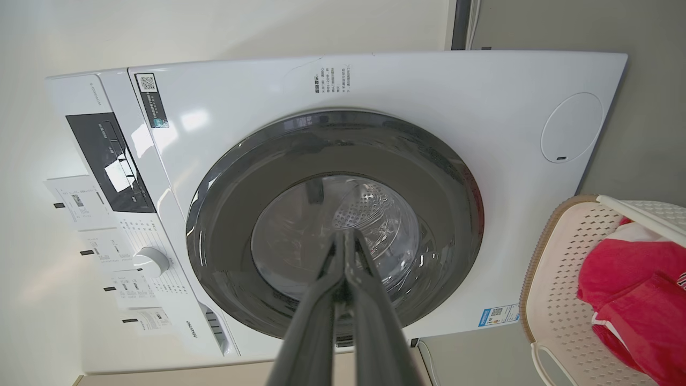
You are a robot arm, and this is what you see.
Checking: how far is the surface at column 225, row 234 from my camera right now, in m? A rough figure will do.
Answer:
0.41 m.
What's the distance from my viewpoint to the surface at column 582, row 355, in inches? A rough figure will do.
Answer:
16 in.
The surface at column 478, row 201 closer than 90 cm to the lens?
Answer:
Yes.
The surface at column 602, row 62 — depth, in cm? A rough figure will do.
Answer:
32 cm.
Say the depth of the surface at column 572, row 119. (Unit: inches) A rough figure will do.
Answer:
14 in.
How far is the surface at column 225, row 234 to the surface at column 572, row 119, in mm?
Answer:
539 mm.
